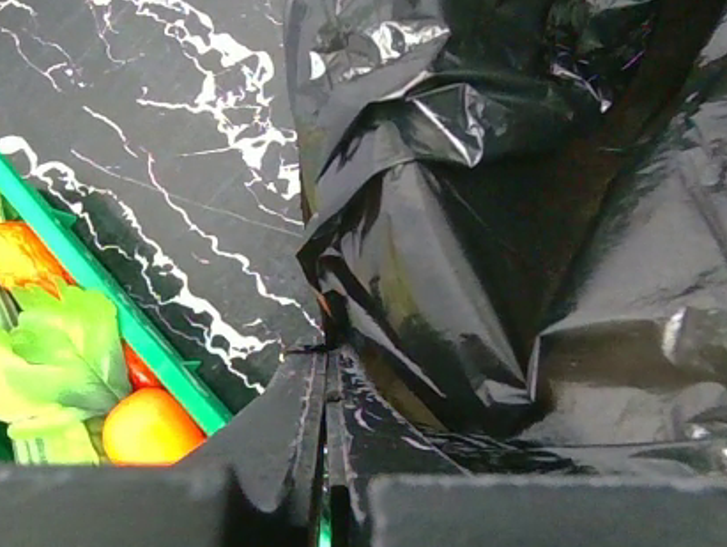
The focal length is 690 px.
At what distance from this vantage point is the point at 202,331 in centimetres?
41.5

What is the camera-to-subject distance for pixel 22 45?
18.06 inches

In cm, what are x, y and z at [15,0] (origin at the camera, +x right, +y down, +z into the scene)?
(-24.3, -19.0, 46.4)

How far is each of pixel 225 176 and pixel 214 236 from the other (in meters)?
0.04

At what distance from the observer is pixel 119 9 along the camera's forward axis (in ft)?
1.48

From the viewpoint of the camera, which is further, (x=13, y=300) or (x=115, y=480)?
(x=13, y=300)

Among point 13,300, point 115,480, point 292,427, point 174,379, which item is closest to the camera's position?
point 115,480

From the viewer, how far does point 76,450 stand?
35.3cm

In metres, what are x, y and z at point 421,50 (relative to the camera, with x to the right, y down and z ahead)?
(0.009, -0.033, 0.103)

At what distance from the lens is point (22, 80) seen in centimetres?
45.6

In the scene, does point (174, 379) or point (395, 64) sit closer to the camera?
point (395, 64)

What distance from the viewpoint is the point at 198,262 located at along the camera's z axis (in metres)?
0.42

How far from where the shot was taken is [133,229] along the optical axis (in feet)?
1.41

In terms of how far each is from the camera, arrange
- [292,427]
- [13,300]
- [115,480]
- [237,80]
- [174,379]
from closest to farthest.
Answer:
[115,480] < [292,427] < [174,379] < [13,300] < [237,80]

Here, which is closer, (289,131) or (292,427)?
(292,427)

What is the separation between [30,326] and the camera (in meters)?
0.37

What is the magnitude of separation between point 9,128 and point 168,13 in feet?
0.44

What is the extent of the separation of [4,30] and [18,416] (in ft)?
0.91

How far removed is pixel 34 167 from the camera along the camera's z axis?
1.465 feet

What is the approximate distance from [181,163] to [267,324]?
0.12 m

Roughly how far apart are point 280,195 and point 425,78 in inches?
12.54

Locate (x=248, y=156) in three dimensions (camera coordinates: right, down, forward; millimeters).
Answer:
(-71, -72, 423)

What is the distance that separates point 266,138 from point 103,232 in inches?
4.76
